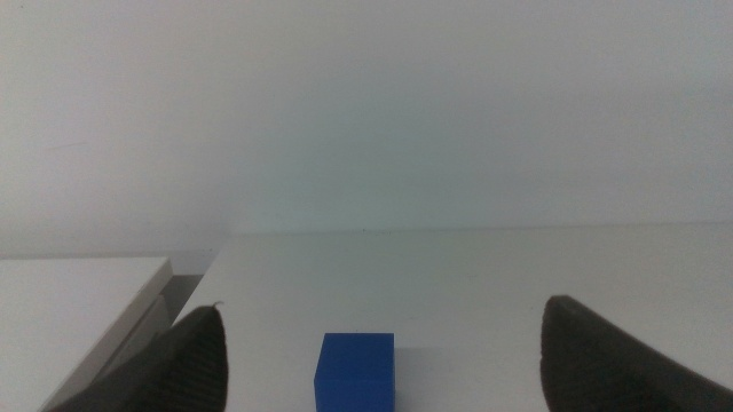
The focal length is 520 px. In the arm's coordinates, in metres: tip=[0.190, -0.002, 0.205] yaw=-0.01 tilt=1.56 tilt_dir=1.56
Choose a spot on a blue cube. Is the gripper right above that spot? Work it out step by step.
Blue cube: pixel (356, 369)
Going straight down, the gripper lands: below the image
Error right in the image ≈ -0.014 m
Error up in the image ≈ 0.181 m
Image right, in the arm's axes = (cos(yaw), sin(yaw)) = (cos(-0.01), sin(-0.01)) = (1.000, -0.010)
Image up, in the arm's axes = (-sin(yaw), cos(yaw)) = (0.010, 1.000)
Move = error right × image right + error up × image up = -0.014 × (1.000, -0.010) + 0.181 × (0.010, 1.000) = (-0.012, 0.181) m
Target = tip + move = (0.190, -0.002) + (-0.012, 0.181) = (0.178, 0.179) m
Distance to move = √((-0.012)² + 0.181²) = 0.181 m
Lined up (within 0.02 m)? 0.181 ≥ 0.02, so no
